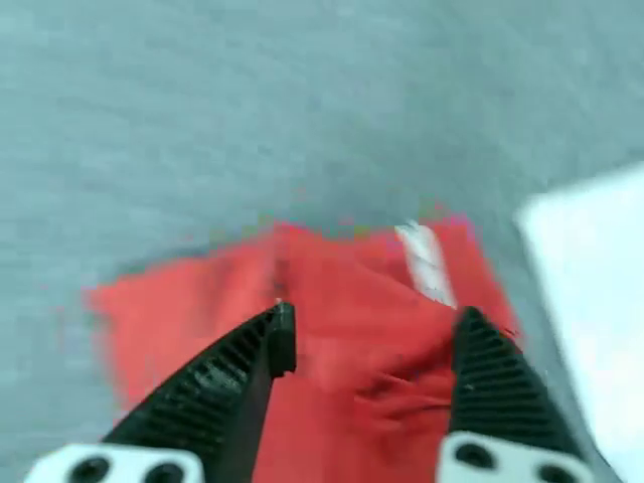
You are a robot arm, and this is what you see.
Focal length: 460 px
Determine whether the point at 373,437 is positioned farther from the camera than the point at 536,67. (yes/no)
no
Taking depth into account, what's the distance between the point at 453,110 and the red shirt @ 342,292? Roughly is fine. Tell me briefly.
Straight line: 4 inches.
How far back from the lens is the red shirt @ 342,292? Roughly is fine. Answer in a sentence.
That's 8 inches.
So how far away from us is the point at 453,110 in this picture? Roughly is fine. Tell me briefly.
Approximately 9 inches.
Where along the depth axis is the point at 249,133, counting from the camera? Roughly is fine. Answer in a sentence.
It's about 8 inches away.
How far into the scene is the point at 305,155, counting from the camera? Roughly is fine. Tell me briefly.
9 inches.
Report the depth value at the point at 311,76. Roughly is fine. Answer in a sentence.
Its depth is about 9 inches.
